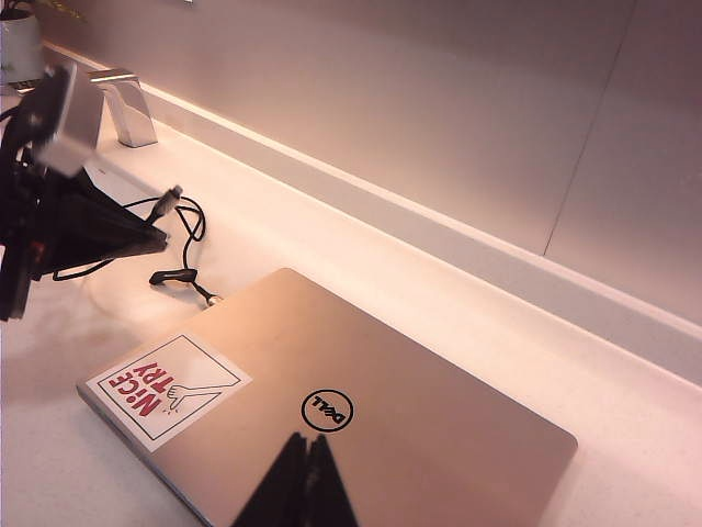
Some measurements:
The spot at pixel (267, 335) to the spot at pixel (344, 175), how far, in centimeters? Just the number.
29.6
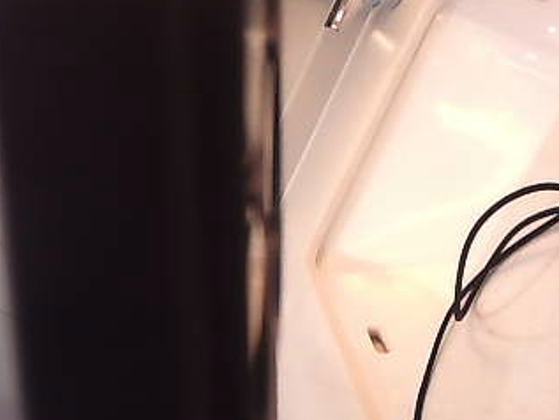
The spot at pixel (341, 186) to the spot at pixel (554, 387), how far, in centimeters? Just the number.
57.5
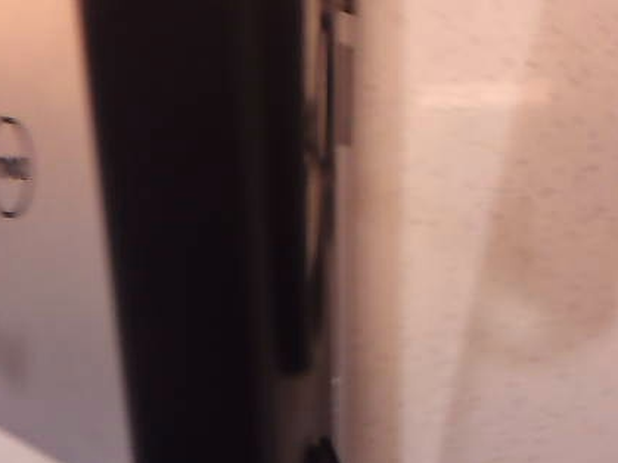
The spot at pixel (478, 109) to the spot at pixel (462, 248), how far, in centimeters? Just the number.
3.4
